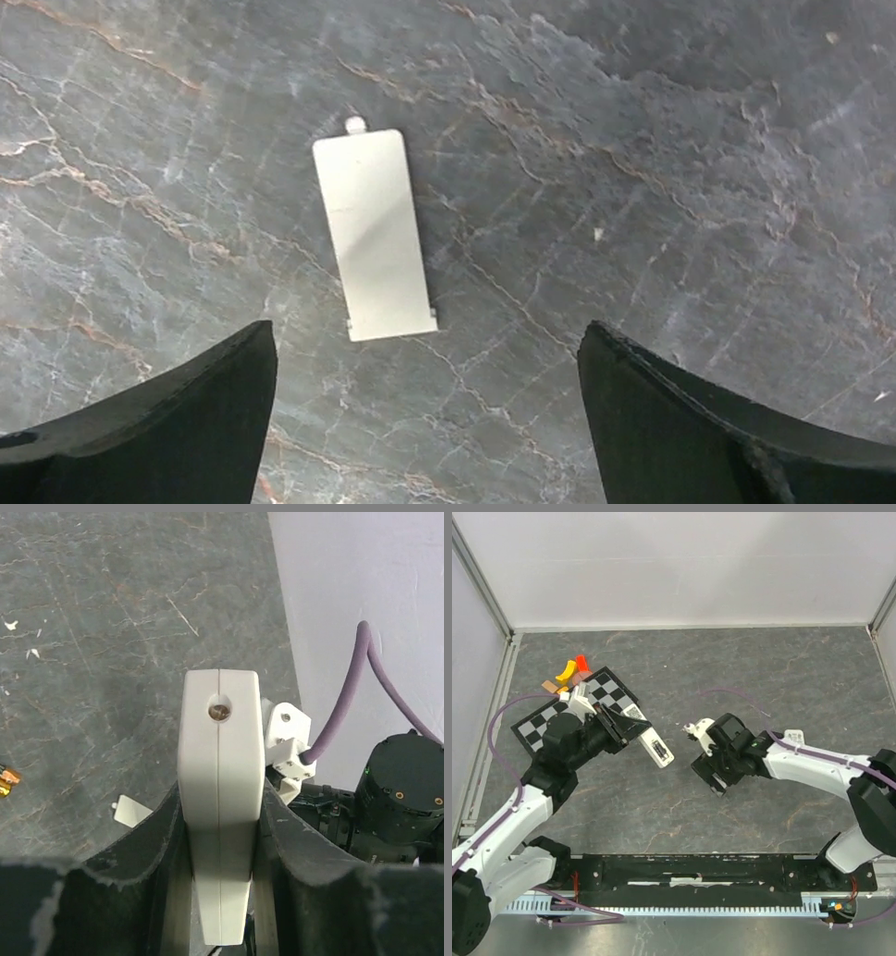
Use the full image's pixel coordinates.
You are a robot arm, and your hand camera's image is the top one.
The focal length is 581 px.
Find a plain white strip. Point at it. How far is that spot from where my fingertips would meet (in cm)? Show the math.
Where the fingertips would meet: pixel (427, 331), depth ≈ 15.0 cm
Plain white strip: pixel (373, 235), depth ≈ 16.5 cm
Forward = object depth - fingertip depth = 16.5 - 15.0 = 1.5 cm
Right of the fingertips ≈ -1.5 cm
Down from the fingertips ≈ -2.6 cm
Total distance = sqrt(forward^2 + right^2 + down^2) = sqrt(1.5^2 + (-1.5)^2 + (-2.6)^2) = 3.4 cm
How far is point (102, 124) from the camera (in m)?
0.151
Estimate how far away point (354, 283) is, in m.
0.171
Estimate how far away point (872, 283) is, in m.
0.175
